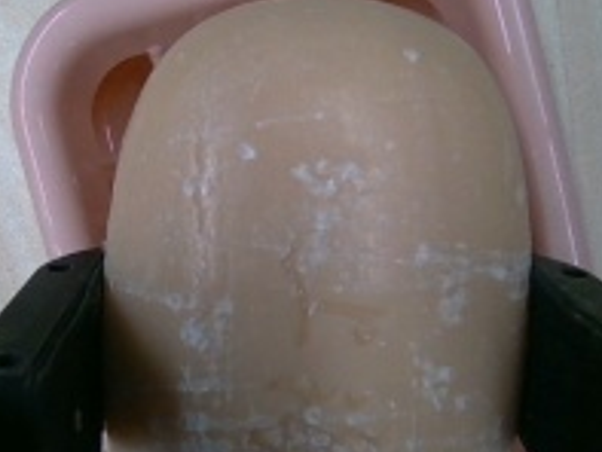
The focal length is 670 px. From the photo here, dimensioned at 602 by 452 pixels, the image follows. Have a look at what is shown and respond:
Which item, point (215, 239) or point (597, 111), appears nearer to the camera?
point (215, 239)

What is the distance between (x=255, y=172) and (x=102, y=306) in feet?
0.089

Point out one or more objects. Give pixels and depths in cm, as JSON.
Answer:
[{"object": "pink soap dish", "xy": [50, 77], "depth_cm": 10.3}]

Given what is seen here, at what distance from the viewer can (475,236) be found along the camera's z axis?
0.080 meters

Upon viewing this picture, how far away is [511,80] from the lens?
10.7 centimetres

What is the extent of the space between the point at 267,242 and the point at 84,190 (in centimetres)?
4.7

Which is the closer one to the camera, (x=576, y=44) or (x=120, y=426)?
(x=120, y=426)

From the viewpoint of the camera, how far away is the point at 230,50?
0.259 ft

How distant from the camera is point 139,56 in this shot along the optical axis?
0.111 meters

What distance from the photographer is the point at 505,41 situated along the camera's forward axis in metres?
0.106

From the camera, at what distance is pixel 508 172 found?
0.276 ft

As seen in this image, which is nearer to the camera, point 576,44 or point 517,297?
point 517,297

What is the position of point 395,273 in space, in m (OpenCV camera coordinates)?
(0.010, 0.005, 0.076)

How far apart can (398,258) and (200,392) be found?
0.090ft

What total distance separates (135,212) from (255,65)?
0.073 feet

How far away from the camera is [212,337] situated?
0.246ft

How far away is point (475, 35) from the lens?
10.8 cm

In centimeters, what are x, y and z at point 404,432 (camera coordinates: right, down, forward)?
(1.2, 2.4, 7.6)
